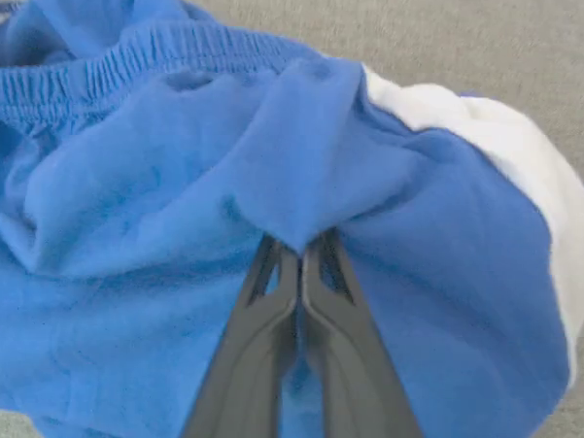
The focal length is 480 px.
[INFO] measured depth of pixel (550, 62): 250 mm
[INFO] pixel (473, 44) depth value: 251 mm
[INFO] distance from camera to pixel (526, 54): 251 mm
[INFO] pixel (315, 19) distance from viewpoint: 251 mm
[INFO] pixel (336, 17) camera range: 252 mm
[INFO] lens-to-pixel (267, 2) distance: 253 mm
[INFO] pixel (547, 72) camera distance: 248 mm
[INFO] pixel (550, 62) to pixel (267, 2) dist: 160 mm
